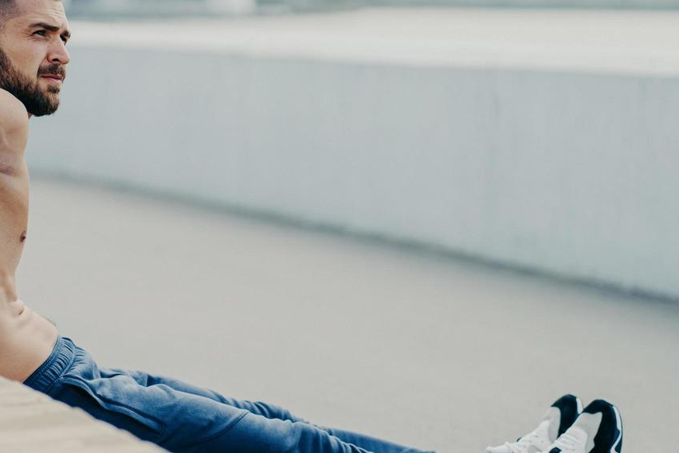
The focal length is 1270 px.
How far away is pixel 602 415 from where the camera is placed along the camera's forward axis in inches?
139

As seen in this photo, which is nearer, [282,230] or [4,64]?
[4,64]

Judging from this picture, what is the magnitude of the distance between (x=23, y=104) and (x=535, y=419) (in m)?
2.31

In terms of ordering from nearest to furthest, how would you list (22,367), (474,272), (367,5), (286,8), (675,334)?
(22,367), (675,334), (474,272), (286,8), (367,5)

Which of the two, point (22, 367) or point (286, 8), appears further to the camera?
point (286, 8)

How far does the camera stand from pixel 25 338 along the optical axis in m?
2.95

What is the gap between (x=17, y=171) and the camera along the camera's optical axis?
9.66 feet

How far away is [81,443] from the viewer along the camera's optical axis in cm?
224

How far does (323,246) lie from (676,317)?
224 cm

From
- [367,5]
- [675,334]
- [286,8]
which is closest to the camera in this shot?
[675,334]

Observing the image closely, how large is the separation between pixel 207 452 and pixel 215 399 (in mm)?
271

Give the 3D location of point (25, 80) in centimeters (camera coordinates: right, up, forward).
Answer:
(-75, 35, 297)

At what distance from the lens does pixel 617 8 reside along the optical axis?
65244mm

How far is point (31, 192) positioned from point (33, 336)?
21.3 ft

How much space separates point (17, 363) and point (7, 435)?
0.68 m

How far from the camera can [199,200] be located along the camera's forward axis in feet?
29.2

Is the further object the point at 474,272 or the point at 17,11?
the point at 474,272

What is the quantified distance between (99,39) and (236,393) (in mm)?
5689

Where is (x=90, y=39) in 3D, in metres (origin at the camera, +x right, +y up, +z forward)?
(-1.93, 1.45, 9.73)

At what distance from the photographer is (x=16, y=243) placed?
298 centimetres

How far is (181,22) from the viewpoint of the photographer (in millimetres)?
36294

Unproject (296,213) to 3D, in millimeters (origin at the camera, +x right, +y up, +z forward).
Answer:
(-275, 85, 8198)

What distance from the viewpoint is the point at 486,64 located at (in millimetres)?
7058
